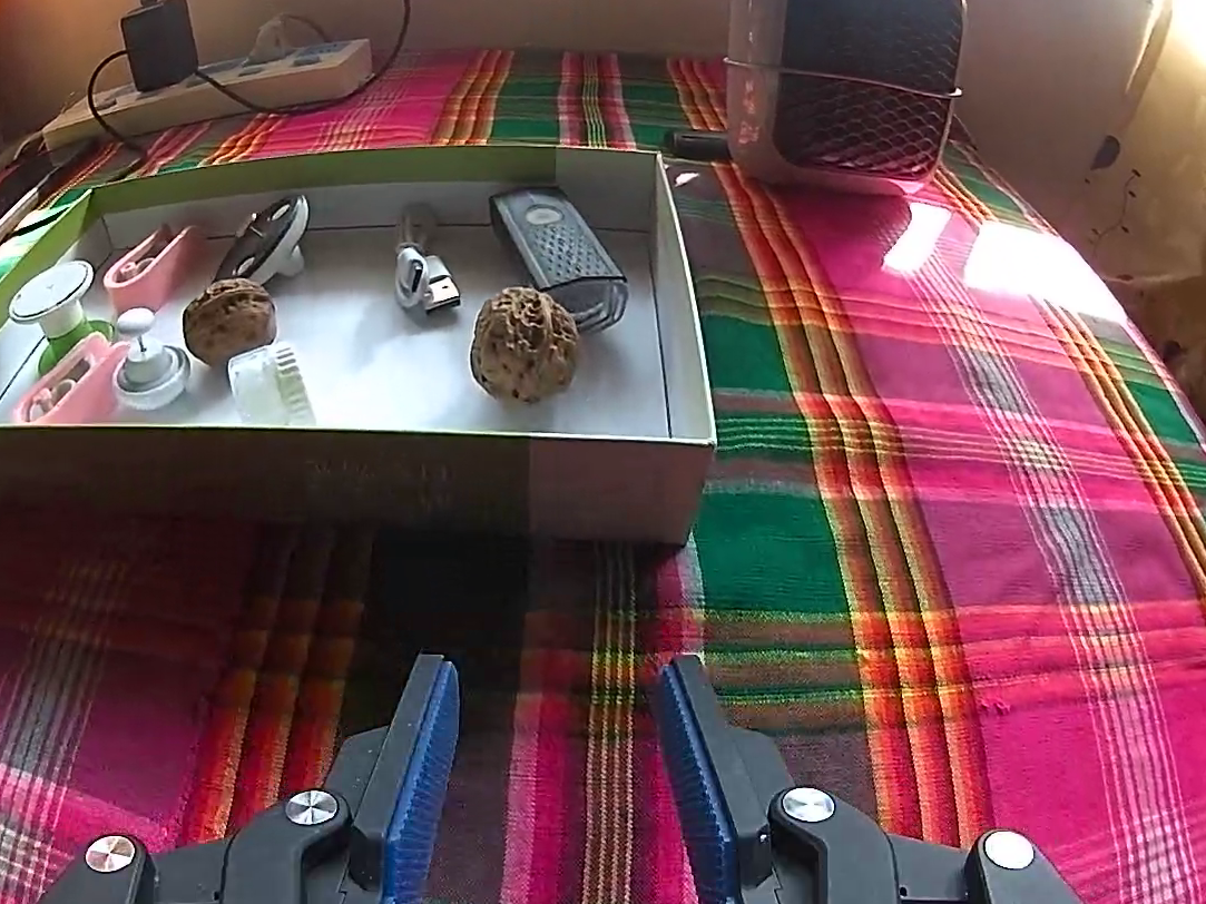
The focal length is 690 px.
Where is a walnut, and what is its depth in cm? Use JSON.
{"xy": [528, 342], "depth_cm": 17.1}
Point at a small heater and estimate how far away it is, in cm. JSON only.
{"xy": [849, 26], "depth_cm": 21.9}
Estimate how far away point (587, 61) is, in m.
0.424
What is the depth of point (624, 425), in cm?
18.5
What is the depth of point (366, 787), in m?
0.081
